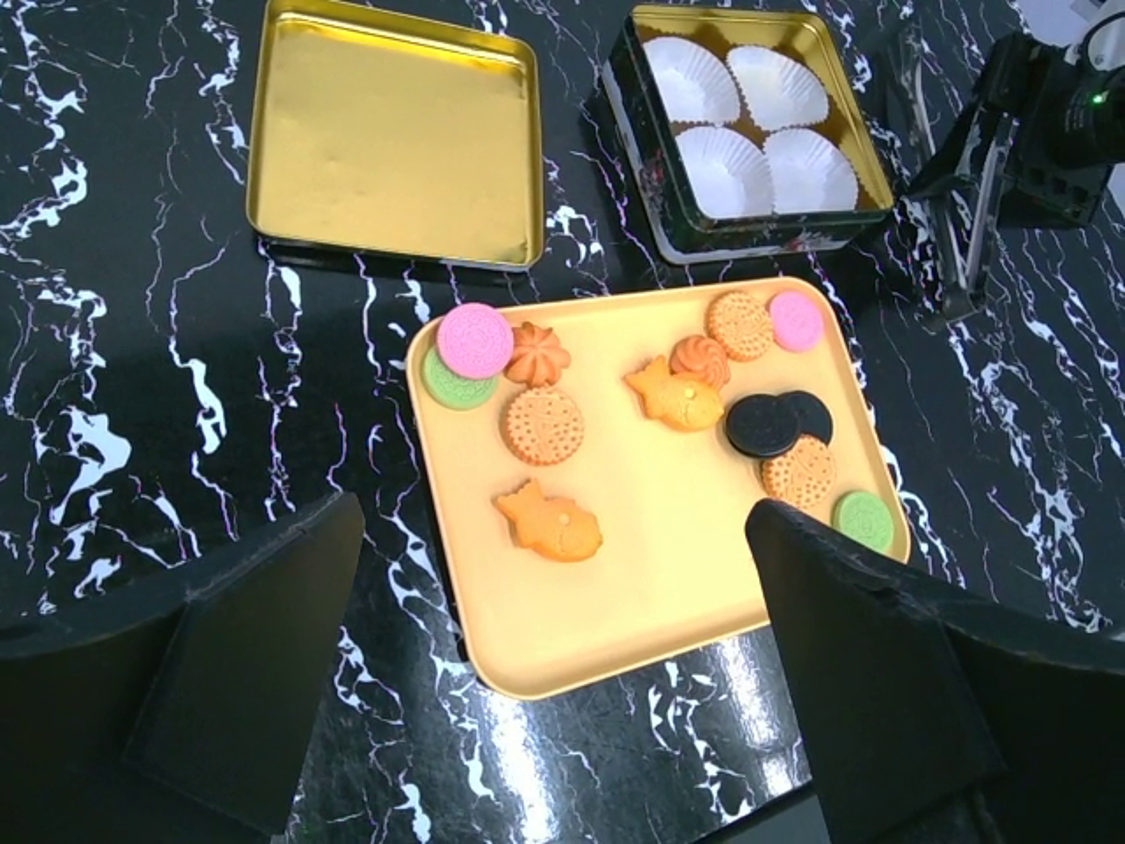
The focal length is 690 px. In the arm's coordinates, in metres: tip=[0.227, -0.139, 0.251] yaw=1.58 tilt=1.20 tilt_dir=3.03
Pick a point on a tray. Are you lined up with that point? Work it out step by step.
Tray: at (670, 588)
Where the gripper would land if it went straight down: (424, 594)
Gap right in the picture ~ 0.144 m
Gap up in the picture ~ 0.009 m
Picture right, in the arm's axes = (cos(yaw), sin(yaw)) = (cos(1.58), sin(1.58)) = (-0.009, 1.000)
Picture up, in the arm's axes = (-sin(yaw), cos(yaw)) = (-1.000, -0.009)
Move = gap right * picture right + gap up * picture up = 0.144 * (-0.009, 1.000) + 0.009 * (-1.000, -0.009) = (-0.010, 0.144) m
Goal = tip + move = (0.227, -0.139) + (-0.010, 0.144) = (0.217, 0.005) m
Distance to move = sqrt((-0.010)**2 + 0.144**2) = 0.144 m
Lined up (within 0.02 m)? 0.144 >= 0.02, so no
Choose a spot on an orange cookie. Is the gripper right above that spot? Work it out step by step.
Orange cookie: at (545, 429)
Where the gripper would land if it went straight down: (424, 594)
Gap right in the picture ~ 0.062 m
Gap up in the picture ~ 0.096 m
Picture right, in the arm's axes = (cos(yaw), sin(yaw)) = (cos(1.58), sin(1.58)) = (-0.009, 1.000)
Picture up, in the arm's axes = (-sin(yaw), cos(yaw)) = (-1.000, -0.009)
Move = gap right * picture right + gap up * picture up = 0.062 * (-0.009, 1.000) + 0.096 * (-1.000, -0.009) = (-0.097, 0.061) m
Goal = tip + move = (0.227, -0.139) + (-0.097, 0.061) = (0.130, -0.078) m
Distance to move = sqrt((-0.097)**2 + 0.061**2) = 0.115 m
Lined up (within 0.02 m)? 0.115 >= 0.02, so no
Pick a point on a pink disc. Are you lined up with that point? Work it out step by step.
Pink disc: at (475, 333)
Where the gripper would land if it went straight down: (424, 594)
Gap right in the picture ~ 0.015 m
Gap up in the picture ~ 0.146 m
Picture right, in the arm's axes = (cos(yaw), sin(yaw)) = (cos(1.58), sin(1.58)) = (-0.009, 1.000)
Picture up, in the arm's axes = (-sin(yaw), cos(yaw)) = (-1.000, -0.009)
Move = gap right * picture right + gap up * picture up = 0.015 * (-0.009, 1.000) + 0.146 * (-1.000, -0.009) = (-0.146, 0.014) m
Goal = tip + move = (0.227, -0.139) + (-0.146, 0.014) = (0.081, -0.125) m
Distance to move = sqrt((-0.146)**2 + 0.014**2) = 0.147 m
Lined up (within 0.02 m)? 0.147 >= 0.02, so no
